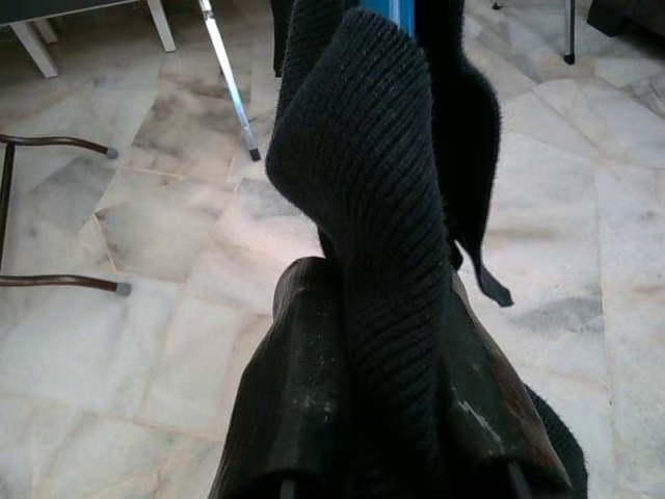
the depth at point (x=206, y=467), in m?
0.695 m.
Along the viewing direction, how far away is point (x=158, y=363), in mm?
789 mm.
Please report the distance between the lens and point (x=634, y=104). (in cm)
121.6 cm.
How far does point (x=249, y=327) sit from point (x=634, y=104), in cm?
124.8 cm.
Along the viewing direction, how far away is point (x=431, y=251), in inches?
2.2 in.
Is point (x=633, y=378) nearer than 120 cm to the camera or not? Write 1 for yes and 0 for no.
1
